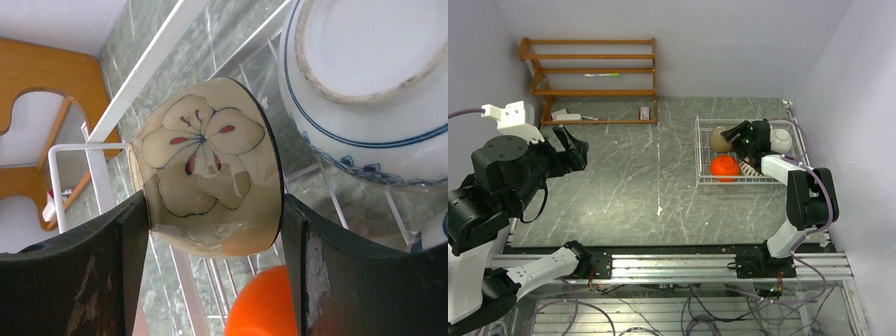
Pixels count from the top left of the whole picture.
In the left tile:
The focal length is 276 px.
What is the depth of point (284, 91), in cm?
12.5
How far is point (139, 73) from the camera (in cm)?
16.9
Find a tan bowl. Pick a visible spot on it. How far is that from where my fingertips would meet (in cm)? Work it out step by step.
Where the fingertips would meet: at (223, 197), depth: about 14.9 cm
Tan bowl: at (207, 168), depth: about 12.4 cm
Ahead = object depth - fingertip depth = 12.4 - 14.9 = -2.5 cm
Right of the fingertips: about -0.7 cm
Down from the fingertips: about -1.6 cm
Distance = sqrt(ahead^2 + right^2 + down^2) = sqrt((-2.5)^2 + (-0.7)^2 + (-1.6)^2) = 3.0 cm
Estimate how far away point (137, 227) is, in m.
0.105
